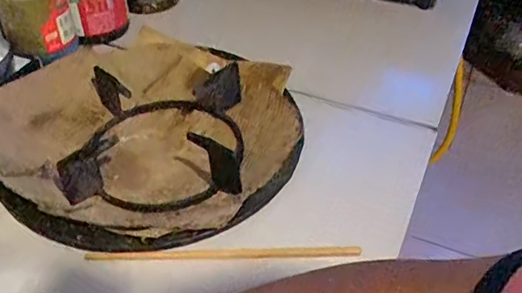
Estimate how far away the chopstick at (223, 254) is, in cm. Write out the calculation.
Endpoints: (83, 258), (362, 250)
True size ≈ 24.9 cm
Size in the image = √((362 - 83)² + (258 - 250)²) = 279 px
Focal length ≈ 530 px
Depth = focal length × true size / size in the image = 530 × 24.9 / 279 = 47.3 cm
